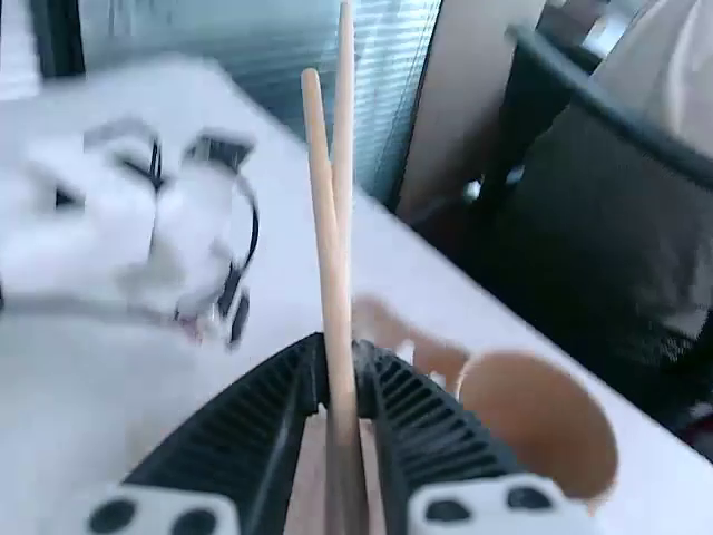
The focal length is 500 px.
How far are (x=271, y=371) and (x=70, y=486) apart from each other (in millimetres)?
305

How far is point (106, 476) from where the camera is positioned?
13.66 inches

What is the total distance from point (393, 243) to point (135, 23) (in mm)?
508

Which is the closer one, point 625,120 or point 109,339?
point 109,339

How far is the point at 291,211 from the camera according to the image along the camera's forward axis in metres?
0.602

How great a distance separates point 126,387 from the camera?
1.316 feet

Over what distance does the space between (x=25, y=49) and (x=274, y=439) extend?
2.421 ft

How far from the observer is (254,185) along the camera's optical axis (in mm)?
618

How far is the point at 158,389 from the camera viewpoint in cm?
40.8

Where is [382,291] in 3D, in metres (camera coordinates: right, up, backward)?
(0.035, -0.034, -0.546)

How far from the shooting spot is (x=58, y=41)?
660 millimetres

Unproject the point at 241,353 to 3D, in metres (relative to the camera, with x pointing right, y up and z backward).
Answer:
(-0.097, -0.084, -0.451)

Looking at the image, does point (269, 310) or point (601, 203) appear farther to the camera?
point (601, 203)

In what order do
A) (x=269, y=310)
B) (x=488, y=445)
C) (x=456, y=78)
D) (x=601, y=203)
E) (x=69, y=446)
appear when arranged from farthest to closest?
(x=456, y=78), (x=601, y=203), (x=269, y=310), (x=69, y=446), (x=488, y=445)

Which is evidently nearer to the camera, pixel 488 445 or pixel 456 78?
pixel 488 445

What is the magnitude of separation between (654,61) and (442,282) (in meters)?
0.423

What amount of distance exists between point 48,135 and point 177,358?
13.47 inches

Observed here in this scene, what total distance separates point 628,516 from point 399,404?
43.4 cm

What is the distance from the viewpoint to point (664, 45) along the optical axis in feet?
2.157

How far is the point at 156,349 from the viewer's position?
432 mm

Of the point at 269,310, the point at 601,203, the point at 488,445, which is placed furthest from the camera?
the point at 601,203

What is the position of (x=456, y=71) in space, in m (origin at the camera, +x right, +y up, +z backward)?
(0.222, 0.393, -1.062)

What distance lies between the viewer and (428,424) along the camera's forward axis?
97mm
